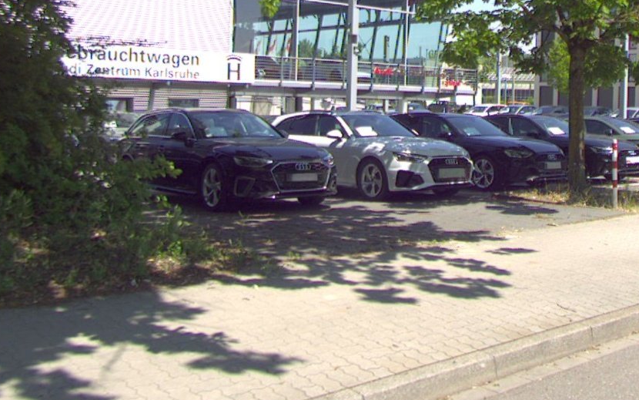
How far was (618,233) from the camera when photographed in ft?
27.3

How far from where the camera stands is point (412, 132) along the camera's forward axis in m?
13.3

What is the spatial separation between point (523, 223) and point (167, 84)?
19.9m

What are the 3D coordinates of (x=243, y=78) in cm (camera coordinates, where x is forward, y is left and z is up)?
(2725, 269, 417)

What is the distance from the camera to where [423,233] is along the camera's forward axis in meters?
8.09

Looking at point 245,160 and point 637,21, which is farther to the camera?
point 637,21

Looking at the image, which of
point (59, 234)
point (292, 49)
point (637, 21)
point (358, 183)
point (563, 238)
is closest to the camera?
point (59, 234)

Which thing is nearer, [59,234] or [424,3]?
[59,234]

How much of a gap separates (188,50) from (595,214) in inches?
737

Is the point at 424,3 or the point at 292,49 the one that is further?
the point at 292,49

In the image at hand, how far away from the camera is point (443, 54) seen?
1219 cm

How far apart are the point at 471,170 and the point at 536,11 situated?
3.96 m

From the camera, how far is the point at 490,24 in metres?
11.8

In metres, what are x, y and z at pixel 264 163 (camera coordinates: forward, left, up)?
(10.07, 0.71, 0.47)

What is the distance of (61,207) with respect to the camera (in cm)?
650

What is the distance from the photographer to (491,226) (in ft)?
28.2

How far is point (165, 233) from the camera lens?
781 cm

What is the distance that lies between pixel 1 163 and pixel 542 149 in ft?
32.3

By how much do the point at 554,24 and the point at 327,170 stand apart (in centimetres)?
437

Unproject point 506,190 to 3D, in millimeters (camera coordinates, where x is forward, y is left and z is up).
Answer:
(12049, -2981, 141)

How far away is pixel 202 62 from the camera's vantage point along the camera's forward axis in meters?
26.2

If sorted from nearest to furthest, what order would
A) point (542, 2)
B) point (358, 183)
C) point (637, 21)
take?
point (637, 21)
point (358, 183)
point (542, 2)

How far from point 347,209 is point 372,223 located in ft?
4.92
